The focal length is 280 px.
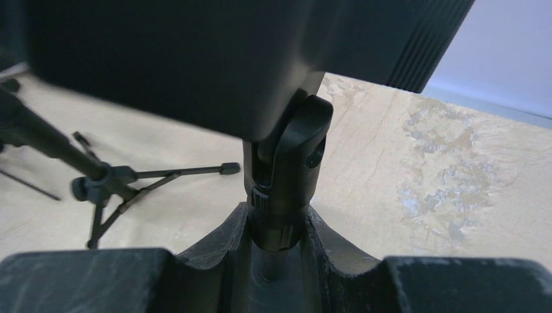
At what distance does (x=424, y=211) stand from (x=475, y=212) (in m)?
0.05

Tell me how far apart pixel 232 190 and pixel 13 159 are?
259 mm

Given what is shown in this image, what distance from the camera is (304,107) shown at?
7.3 cm

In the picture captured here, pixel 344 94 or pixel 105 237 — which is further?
pixel 344 94

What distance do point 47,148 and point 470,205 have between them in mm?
377

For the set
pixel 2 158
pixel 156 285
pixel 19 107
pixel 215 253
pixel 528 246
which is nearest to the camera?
pixel 156 285

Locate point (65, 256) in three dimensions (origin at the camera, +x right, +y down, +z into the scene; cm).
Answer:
(-2.6, 1.1, 3.3)

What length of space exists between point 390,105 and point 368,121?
39 millimetres

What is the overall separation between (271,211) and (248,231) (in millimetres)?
20

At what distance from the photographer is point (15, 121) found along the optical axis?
15.7cm

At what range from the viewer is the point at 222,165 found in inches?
11.89

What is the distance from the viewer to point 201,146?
33.0 cm

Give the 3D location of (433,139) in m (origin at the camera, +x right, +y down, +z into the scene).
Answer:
(0.180, -0.025, 0.333)

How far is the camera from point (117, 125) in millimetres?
343

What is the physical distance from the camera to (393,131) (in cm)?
33.8

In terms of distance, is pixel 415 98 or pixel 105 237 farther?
pixel 415 98

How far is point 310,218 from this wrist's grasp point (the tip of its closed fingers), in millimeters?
37

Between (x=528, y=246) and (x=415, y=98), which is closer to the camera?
(x=528, y=246)

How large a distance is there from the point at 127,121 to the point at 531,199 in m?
0.47

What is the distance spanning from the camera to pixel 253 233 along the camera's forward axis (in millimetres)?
112

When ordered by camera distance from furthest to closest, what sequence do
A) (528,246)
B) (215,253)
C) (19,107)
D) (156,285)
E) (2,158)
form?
(2,158), (528,246), (19,107), (215,253), (156,285)

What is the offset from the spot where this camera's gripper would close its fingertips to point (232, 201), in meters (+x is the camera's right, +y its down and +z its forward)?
(-0.050, 0.017, 0.153)

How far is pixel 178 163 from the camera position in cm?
32.0

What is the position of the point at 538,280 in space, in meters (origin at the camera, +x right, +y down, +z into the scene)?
(0.029, 0.013, 0.032)

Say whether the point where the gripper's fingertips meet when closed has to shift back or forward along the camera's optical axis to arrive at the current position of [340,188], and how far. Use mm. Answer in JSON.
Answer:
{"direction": "forward", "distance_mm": 159}

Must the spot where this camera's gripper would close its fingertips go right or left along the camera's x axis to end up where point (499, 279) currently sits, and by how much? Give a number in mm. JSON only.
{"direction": "right", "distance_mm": 27}

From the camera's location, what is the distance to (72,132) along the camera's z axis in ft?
1.11
